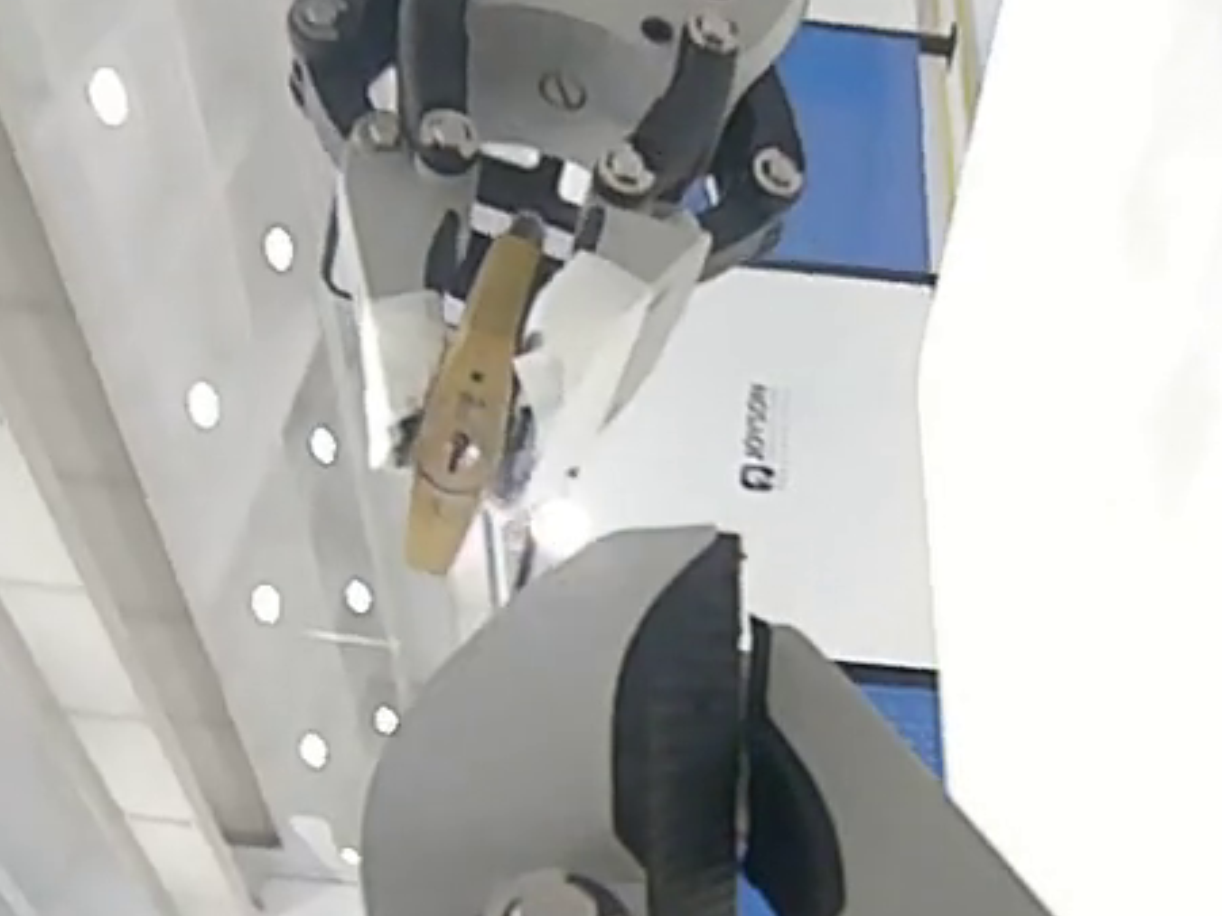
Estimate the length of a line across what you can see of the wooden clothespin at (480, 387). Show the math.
Physical span: about 5.3 cm
Opposite edges: (428, 573), (523, 234)
Span in the image = sqrt((523 - 428)^2 + (573 - 234)^2) = 352 px
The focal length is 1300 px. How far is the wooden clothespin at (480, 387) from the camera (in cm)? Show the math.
Depth = focal length * physical span / span in the image = 1300 * 5.3 / 352 = 19.6 cm
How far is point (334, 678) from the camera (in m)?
6.16
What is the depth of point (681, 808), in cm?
11.4
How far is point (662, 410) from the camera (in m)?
3.28
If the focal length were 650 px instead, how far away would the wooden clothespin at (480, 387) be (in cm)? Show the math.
Depth = focal length * physical span / span in the image = 650 * 5.3 / 352 = 9.8 cm
